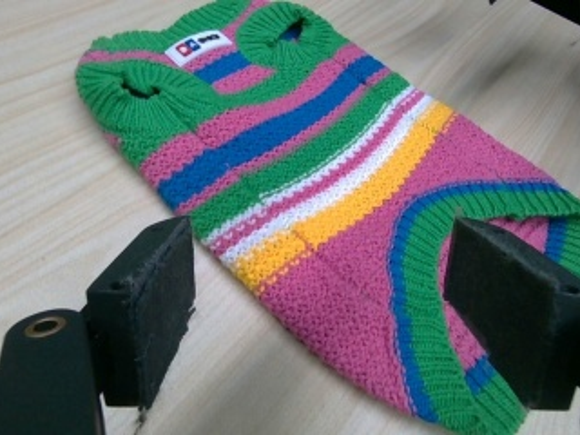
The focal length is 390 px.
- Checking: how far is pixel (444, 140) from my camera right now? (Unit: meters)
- 0.218 meters
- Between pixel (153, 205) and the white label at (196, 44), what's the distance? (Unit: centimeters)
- 10.6 centimeters
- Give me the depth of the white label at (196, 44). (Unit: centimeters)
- 22.1 centimeters
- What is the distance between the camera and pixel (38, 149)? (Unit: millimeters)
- 177 millimeters
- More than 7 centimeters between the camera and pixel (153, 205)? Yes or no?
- yes
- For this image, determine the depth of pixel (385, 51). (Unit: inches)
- 10.7 inches
